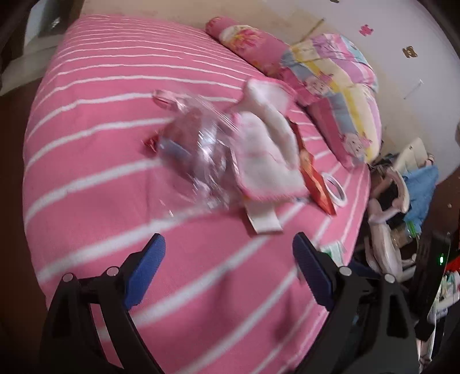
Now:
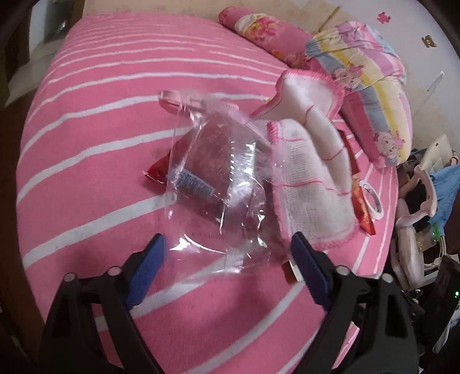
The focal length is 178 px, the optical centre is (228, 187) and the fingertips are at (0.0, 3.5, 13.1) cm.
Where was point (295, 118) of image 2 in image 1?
[254, 112]
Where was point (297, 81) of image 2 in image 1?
[259, 85]
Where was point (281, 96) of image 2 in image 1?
[244, 96]
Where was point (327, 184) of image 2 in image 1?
[275, 157]
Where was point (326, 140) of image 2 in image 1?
[277, 127]
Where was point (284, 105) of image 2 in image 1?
[246, 103]
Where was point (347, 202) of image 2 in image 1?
[296, 174]
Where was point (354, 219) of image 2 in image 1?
[303, 187]
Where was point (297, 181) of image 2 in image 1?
[251, 152]
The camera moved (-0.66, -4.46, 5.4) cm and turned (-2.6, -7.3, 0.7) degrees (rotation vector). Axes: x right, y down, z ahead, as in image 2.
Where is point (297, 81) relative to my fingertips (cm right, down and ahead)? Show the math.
Match in image 1: (259, 85)
Lens distortion: too large to triangulate
Estimated depth: about 16.0 cm
Right of the camera: about 7.7 cm
Down from the camera: about -11.7 cm
From the fingertips = (right, down, depth) - fingertips = (7.7, -11.7, 16.0) - (0.0, 3.5, 13.1) = (7.7, -15.2, 2.9) cm
Between the fingers? no
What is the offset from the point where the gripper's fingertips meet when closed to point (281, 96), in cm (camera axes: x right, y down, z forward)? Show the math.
Match in image 1: (244, 96)
Lens distortion: too large to triangulate
Estimated depth: about 17.1 cm
Right of the camera: about 5.8 cm
Down from the camera: about -10.0 cm
From the fingertips = (right, down, depth) - fingertips = (5.8, -10.0, 17.1) - (0.0, 3.5, 13.1) = (5.8, -13.5, 4.0) cm
Between the fingers? no
